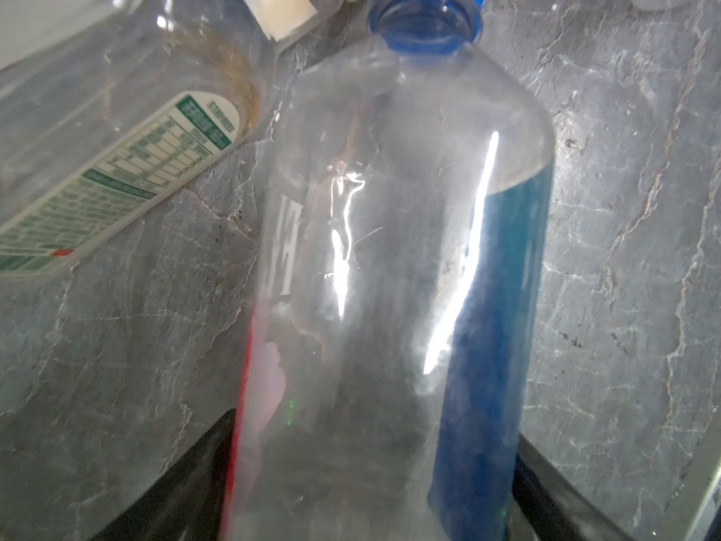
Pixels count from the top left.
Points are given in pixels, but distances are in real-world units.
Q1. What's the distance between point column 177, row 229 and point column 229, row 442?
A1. 2.9 inches.

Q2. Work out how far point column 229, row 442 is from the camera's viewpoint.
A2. 3.4 inches.

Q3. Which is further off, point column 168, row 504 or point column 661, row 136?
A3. Point column 661, row 136.

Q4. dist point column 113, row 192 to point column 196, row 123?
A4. 1.2 inches.

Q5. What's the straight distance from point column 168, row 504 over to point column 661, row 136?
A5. 7.7 inches.

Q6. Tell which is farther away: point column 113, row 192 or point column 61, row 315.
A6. Point column 61, row 315.

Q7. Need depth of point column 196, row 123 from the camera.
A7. 3.2 inches.

